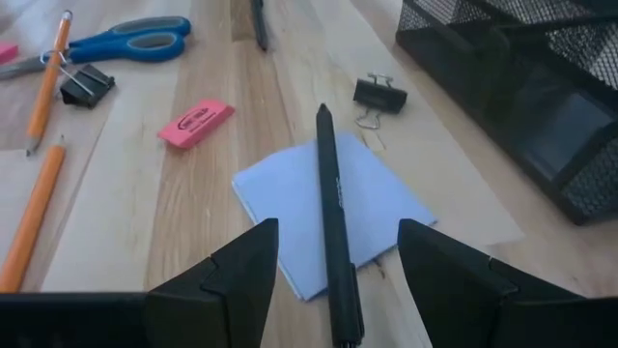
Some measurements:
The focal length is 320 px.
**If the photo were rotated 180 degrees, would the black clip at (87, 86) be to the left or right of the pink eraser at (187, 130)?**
right

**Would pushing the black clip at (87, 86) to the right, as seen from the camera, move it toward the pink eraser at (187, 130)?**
yes

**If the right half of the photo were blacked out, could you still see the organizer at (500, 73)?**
no

